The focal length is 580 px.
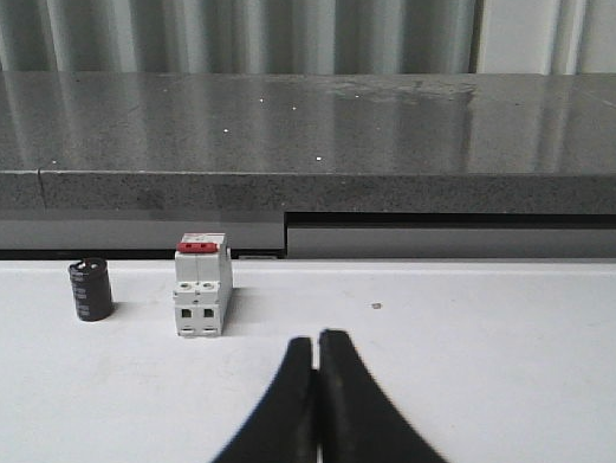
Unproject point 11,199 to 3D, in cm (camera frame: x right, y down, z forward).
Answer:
(-28.3, -3.1, 56.1)

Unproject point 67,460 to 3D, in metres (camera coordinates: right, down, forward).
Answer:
(-0.146, 0.139, 0.362)

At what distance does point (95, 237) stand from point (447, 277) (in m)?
0.349

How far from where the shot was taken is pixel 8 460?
0.363 metres

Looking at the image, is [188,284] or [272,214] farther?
[272,214]

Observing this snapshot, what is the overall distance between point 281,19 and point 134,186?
0.626 metres

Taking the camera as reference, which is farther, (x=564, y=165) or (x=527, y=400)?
(x=564, y=165)

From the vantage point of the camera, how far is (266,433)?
7.9 centimetres

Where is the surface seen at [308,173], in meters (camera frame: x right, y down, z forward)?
(0.000, -0.055, 0.550)

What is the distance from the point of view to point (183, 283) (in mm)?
467

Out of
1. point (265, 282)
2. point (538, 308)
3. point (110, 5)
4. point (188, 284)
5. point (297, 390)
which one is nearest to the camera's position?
point (297, 390)

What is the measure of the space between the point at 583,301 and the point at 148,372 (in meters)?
0.374

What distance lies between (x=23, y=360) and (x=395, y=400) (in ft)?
0.932

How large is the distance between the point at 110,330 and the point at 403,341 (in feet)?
0.792

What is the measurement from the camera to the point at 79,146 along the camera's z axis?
63.8 cm

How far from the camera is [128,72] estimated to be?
1082mm

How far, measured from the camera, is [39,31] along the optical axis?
108.5 cm

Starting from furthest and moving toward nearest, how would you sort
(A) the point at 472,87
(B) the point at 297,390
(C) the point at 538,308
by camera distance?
(A) the point at 472,87
(C) the point at 538,308
(B) the point at 297,390

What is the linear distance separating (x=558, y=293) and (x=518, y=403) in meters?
0.166

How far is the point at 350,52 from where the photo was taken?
42.63 inches

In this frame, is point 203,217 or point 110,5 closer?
point 203,217

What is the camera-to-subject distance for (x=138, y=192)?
1.821ft

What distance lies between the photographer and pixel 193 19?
1.053m
